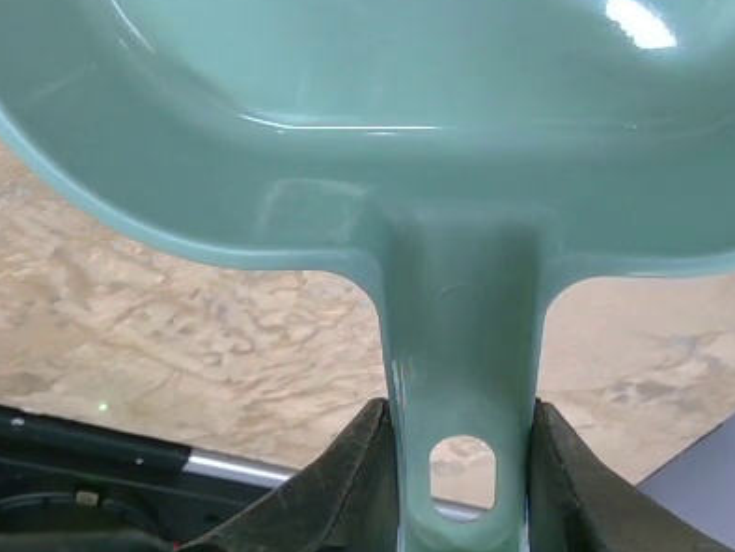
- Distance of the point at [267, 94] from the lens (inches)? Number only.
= 5.1
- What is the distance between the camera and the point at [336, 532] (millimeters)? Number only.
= 81
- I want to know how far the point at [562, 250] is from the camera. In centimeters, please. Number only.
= 11.1
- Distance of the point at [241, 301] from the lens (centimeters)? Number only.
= 24.6
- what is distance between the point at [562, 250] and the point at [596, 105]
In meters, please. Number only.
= 0.030
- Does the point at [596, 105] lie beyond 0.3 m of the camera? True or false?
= False
